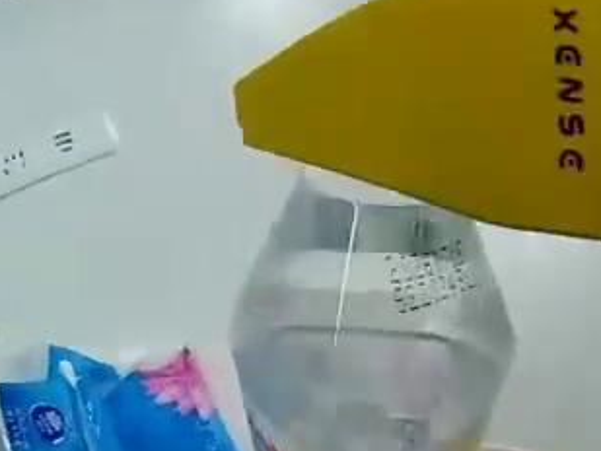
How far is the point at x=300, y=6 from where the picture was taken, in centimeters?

50.7

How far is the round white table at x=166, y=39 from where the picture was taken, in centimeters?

40.3

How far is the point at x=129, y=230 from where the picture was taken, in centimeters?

23.8

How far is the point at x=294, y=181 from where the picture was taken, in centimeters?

28.1

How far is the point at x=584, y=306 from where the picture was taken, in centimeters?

24.8

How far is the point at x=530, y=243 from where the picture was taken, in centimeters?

28.0

